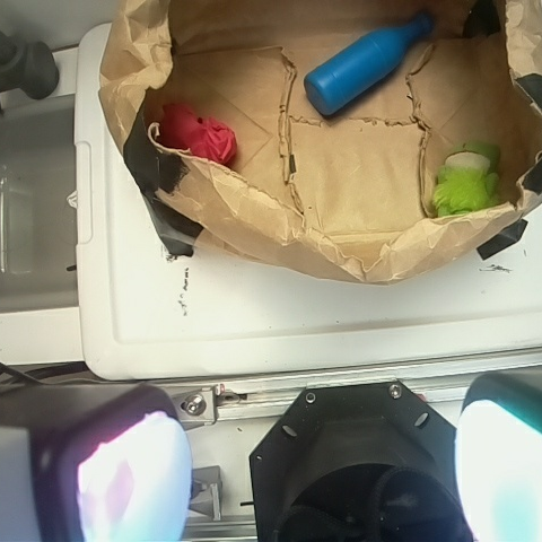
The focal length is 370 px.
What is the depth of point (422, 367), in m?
0.28
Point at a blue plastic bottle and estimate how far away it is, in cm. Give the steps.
Location: (375, 55)
Edge pixels: (358, 41), (383, 78)
Span in pixels = √((383 - 358)² + (78 - 41)²) = 45 px
Physical span ≈ 3.3 cm
Distance = focal length × physical span / span in pixels = 370 × 3.3 / 45 = 27.1 cm
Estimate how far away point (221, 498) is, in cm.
27.7
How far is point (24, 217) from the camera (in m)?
0.31
